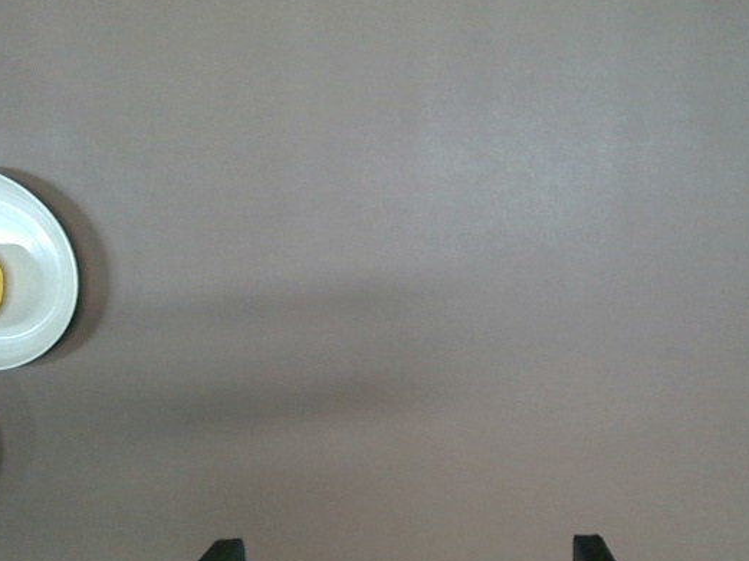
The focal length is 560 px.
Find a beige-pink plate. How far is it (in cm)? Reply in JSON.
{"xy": [42, 282], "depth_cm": 53.7}
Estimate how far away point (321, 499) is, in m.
0.605
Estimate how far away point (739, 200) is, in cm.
56.2
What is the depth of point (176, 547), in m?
0.608
